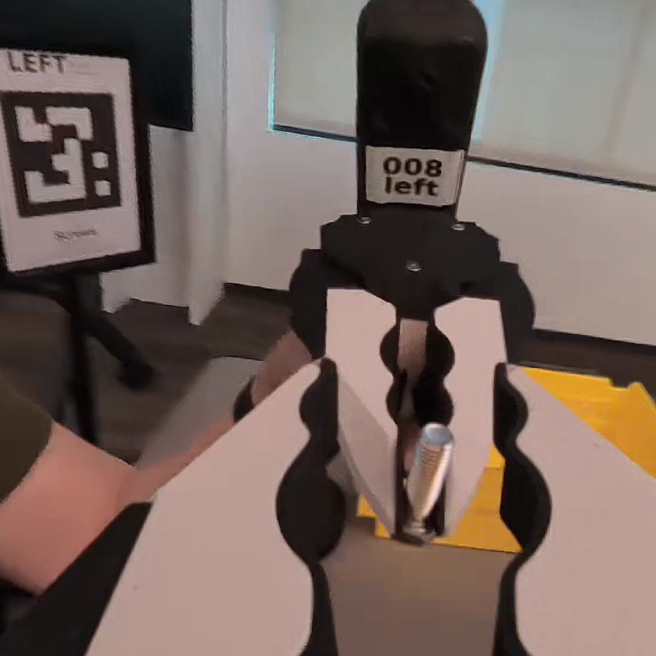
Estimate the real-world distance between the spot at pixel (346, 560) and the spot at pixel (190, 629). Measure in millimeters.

506

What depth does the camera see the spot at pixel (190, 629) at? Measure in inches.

2.9

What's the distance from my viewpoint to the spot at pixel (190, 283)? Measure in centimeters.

287.7

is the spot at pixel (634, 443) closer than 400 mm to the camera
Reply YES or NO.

NO

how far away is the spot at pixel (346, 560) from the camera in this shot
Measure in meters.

0.547

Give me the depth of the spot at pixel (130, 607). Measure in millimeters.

77

